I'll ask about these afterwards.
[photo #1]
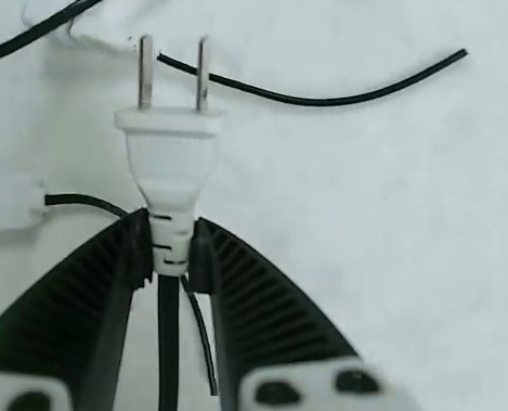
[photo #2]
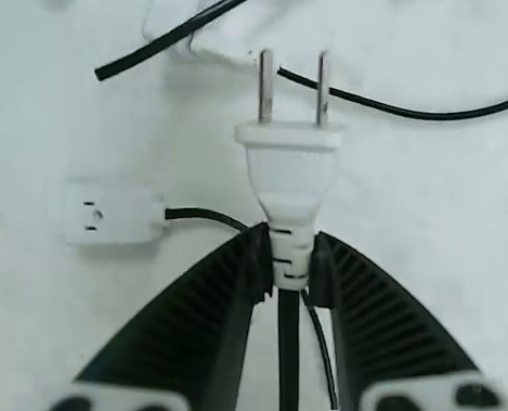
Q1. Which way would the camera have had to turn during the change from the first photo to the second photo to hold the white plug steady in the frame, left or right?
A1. Right

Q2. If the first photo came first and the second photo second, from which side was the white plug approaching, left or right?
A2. Left

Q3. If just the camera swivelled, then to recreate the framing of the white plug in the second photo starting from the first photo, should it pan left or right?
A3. Left

